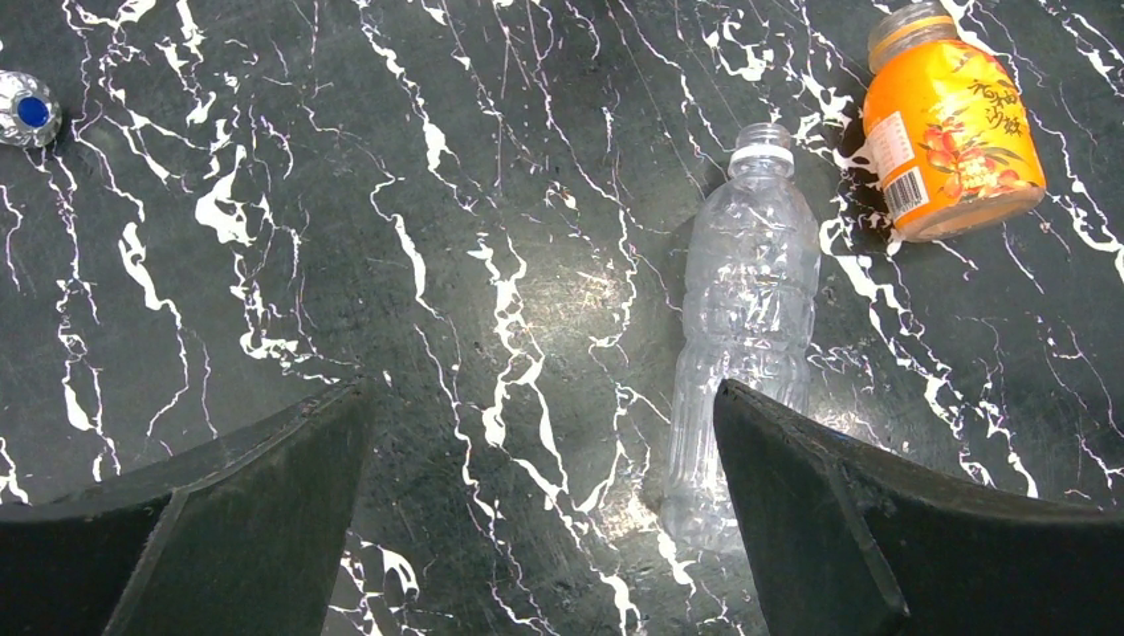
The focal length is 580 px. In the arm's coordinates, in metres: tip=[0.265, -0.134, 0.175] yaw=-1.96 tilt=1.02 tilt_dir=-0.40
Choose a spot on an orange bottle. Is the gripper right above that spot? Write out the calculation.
Orange bottle: pixel (961, 179)
Going straight down, the gripper lands at: (540, 399)
Gap right in the image ~ 0.197 m
Gap up in the image ~ 0.100 m
Image right, in the arm's axes = (cos(yaw), sin(yaw)) = (cos(-1.96), sin(-1.96)) = (-0.379, -0.925)
Image up, in the arm's axes = (-sin(yaw), cos(yaw)) = (0.925, -0.379)
Move = gap right * image right + gap up * image up = 0.197 * (-0.379, -0.925) + 0.100 * (0.925, -0.379) = (0.018, -0.220) m
New position = tip + move = (0.265, -0.134) + (0.018, -0.220) = (0.283, -0.354) m
Length of the move = sqrt(0.018**2 + (-0.220)**2) = 0.221 m
Lined up (within 0.02 m)? 0.221 >= 0.02, so no
